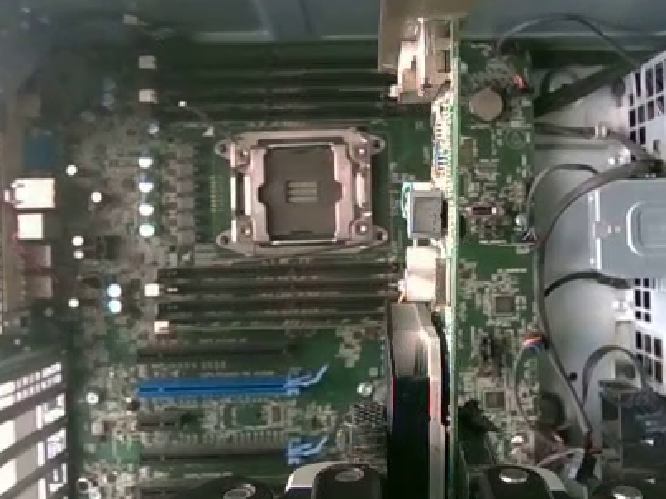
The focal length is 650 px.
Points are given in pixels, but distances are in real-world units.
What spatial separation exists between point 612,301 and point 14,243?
359 millimetres

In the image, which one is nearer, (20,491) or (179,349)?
(20,491)

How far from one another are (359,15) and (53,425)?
0.953 feet

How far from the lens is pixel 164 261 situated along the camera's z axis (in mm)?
404

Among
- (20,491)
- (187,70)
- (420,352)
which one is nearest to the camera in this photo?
(420,352)

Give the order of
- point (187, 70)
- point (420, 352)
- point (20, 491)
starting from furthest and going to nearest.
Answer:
point (187, 70)
point (20, 491)
point (420, 352)

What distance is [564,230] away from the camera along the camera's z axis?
396 mm

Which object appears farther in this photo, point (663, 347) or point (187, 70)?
point (187, 70)

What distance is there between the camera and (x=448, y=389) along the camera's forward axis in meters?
0.13

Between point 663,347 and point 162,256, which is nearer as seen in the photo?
point 663,347

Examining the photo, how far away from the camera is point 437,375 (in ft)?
0.42

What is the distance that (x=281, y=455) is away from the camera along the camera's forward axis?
1.320ft

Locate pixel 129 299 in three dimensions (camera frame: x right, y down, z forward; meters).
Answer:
(-0.122, 0.030, 0.405)

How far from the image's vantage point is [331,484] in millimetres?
104

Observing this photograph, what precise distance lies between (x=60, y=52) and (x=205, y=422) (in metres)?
0.24

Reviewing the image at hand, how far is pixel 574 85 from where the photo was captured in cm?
40.2

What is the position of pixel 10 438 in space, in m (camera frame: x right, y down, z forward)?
(-0.162, 0.095, 0.345)

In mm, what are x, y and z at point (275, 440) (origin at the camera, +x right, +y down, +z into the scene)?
(-34, 116, 403)

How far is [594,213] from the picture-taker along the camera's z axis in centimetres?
31.4

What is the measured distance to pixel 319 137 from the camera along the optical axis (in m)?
0.40

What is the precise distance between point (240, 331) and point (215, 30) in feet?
0.58

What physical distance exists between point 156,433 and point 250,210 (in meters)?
0.15

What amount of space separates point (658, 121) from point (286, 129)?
21.8 centimetres
